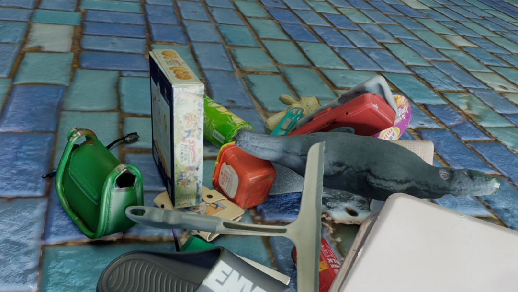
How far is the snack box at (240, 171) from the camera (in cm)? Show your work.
Opposite edges: (215, 163), (269, 192)
Physical size ≈ 9.5 cm
Size in pixels = √((269 - 215)² + (192 - 163)²) = 61 px
Focal length ≈ 440 px
Distance from the camera = focal length · physical size / size in pixels = 440 · 9.5 / 61 = 68.5 cm
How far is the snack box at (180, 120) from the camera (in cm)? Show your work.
Opposite edges: (173, 49), (179, 207)
Physical size ≈ 23.4 cm
Size in pixels = √((179 - 173)² + (207 - 49)²) = 158 px
Distance from the camera = focal length · physical size / size in pixels = 440 · 23.4 / 158 = 65.2 cm
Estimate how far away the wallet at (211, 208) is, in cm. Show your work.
Opposite edges: (159, 193), (218, 235)
Physical size ≈ 10.7 cm
Size in pixels = √((218 - 159)² + (235 - 193)²) = 72 px
Distance from the camera = focal length · physical size / size in pixels = 440 · 10.7 / 72 = 65.4 cm
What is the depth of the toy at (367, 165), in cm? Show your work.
Opposite edges: (235, 138), (497, 192)
Physical size ≈ 39.1 cm
Size in pixels = √((497 - 235)² + (192 - 138)²) = 268 px
Distance from the camera = focal length · physical size / size in pixels = 440 · 39.1 / 268 = 64.2 cm
